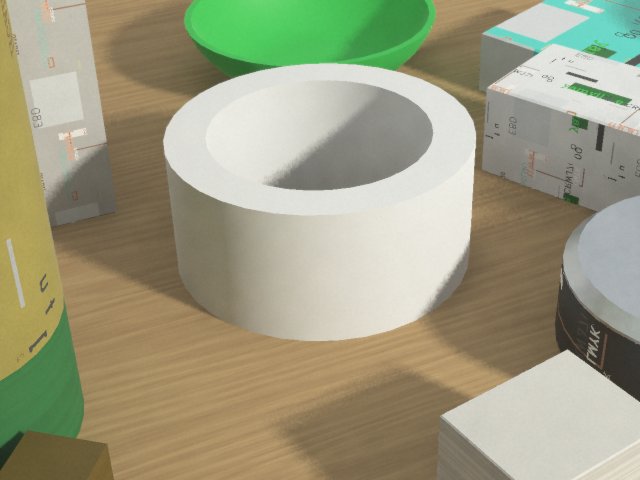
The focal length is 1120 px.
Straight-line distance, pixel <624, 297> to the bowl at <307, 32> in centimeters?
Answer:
27.4 cm.
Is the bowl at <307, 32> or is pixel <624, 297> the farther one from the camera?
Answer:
The bowl at <307, 32>.
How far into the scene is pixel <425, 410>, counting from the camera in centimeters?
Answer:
33.2 cm.
